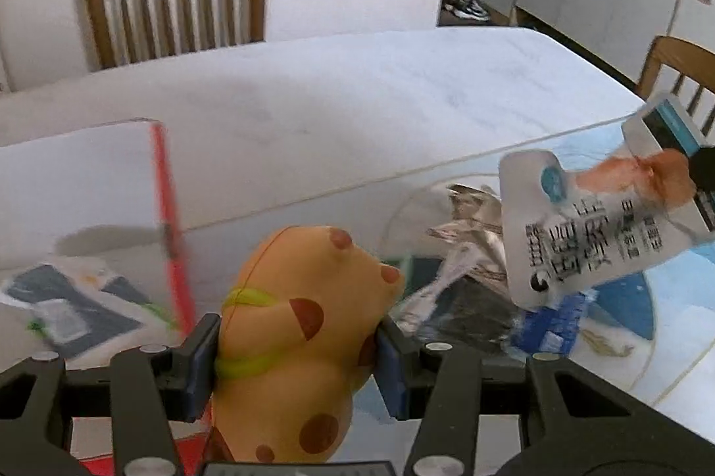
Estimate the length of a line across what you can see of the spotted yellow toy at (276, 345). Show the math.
Real size ≈ 4.4 cm
Opposite edges: (220, 323), (367, 380)
Apparent size = √((367 - 220)² + (380 - 323)²) = 158 px
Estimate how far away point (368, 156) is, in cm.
46.0
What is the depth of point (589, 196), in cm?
19.4
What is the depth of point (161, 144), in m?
0.290
